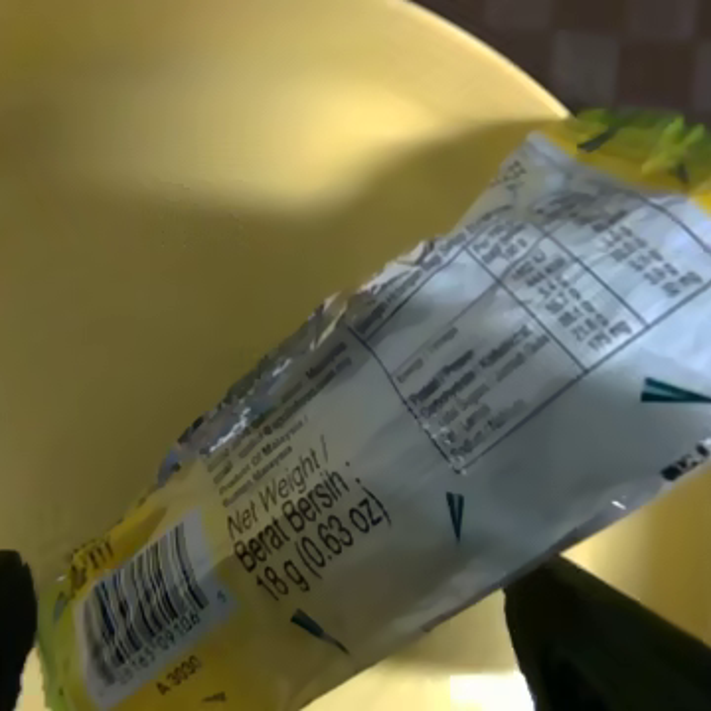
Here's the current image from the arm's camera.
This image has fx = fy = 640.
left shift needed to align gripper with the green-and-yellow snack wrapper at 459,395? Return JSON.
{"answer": false}

